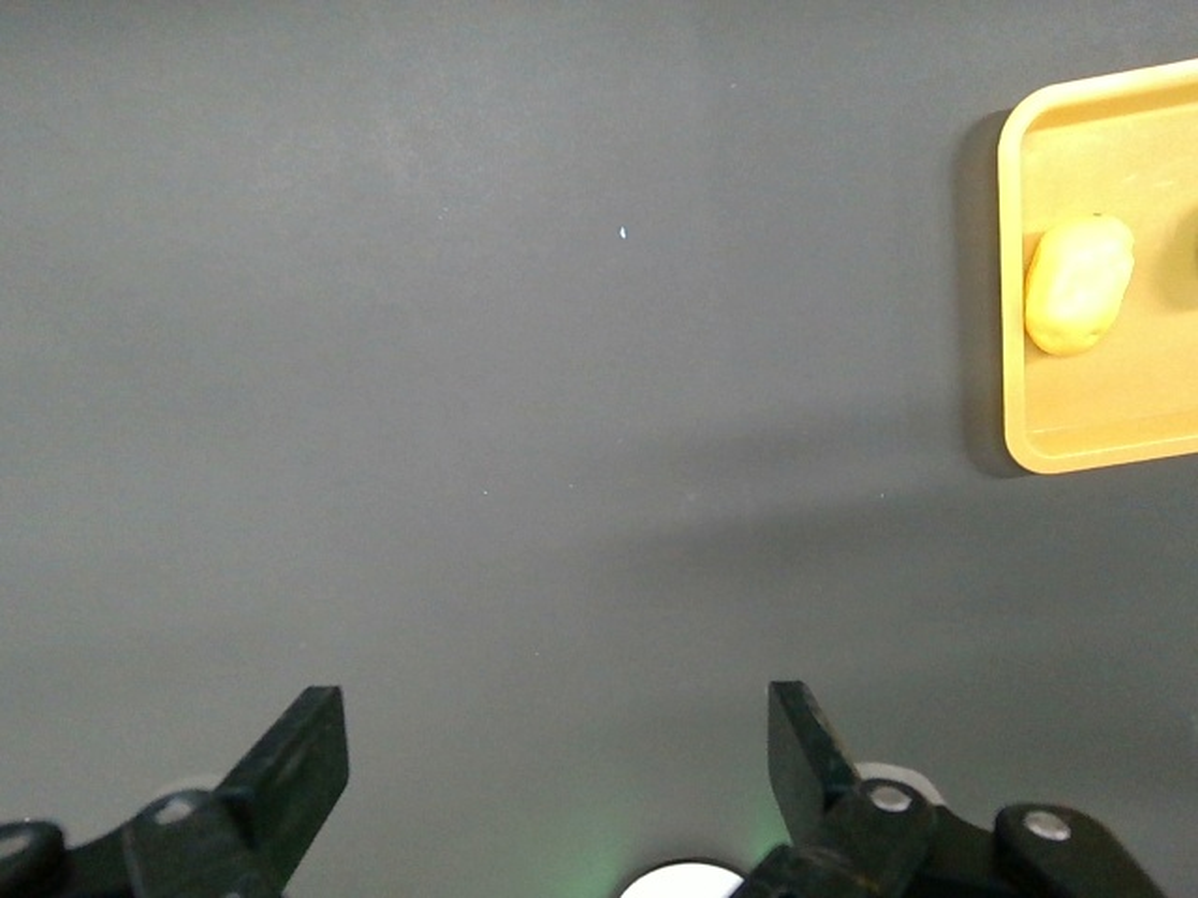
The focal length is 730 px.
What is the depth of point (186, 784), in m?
0.650
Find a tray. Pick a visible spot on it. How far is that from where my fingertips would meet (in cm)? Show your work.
Where the fingertips would meet: pixel (559, 731), depth ≈ 16.4 cm
Tray: pixel (1095, 144), depth ≈ 49.1 cm
Ahead = object depth - fingertip depth = 49.1 - 16.4 = 32.7 cm
Right of the fingertips ≈ 34.6 cm
Down from the fingertips ≈ -27.5 cm
Distance = √(ahead² + right² + down²) = √(32.7² + 34.6² + (-27.5)²) = 55.0 cm
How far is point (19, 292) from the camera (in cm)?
53.0
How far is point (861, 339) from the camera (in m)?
0.533
